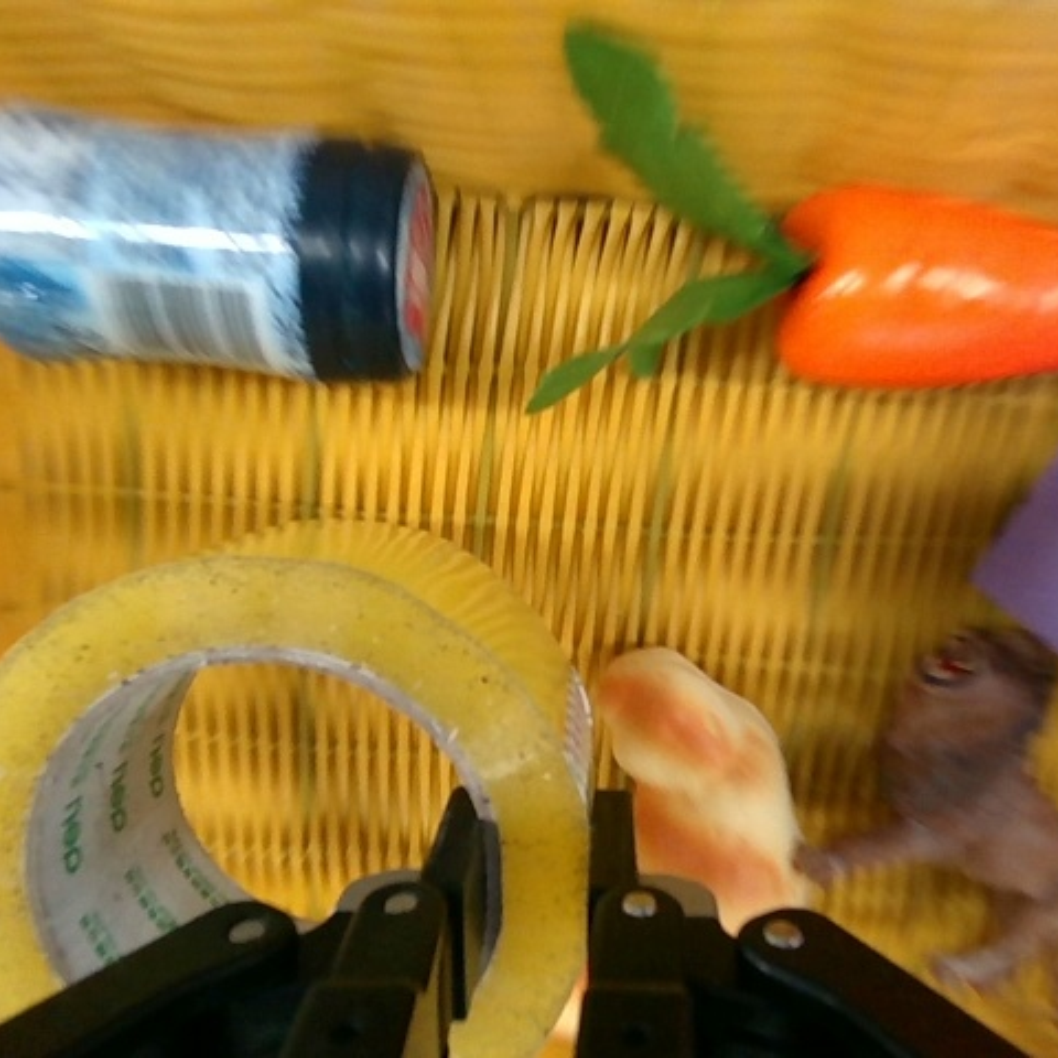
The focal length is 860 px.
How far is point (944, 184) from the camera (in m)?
0.176
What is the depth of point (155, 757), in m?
0.170
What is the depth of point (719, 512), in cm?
21.7
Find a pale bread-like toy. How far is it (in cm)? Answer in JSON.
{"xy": [708, 759], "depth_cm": 20.6}
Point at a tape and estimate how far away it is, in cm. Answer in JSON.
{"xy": [245, 750], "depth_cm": 23.5}
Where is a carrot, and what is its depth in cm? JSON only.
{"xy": [1041, 289], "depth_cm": 17.1}
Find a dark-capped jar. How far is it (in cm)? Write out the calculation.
Position in the image: (181, 243)
Endpoints: (175, 359), (196, 131)
Size in pixels = √((196 − 175)² + (359 − 131)²) = 229 px
True size ≈ 4.2 cm
Depth = focal length × true size ÷ size in pixels = 860 × 4.2 ÷ 229 = 15.8 cm
